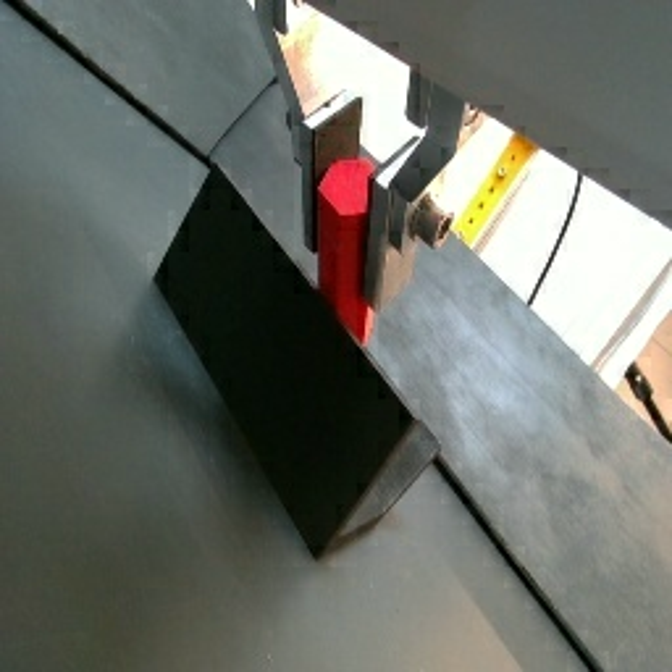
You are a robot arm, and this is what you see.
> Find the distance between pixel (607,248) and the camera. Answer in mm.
~491 mm
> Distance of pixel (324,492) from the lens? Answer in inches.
~5.4 in
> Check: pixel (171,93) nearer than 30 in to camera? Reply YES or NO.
YES
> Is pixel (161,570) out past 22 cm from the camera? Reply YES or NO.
NO
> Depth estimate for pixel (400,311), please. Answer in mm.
~422 mm
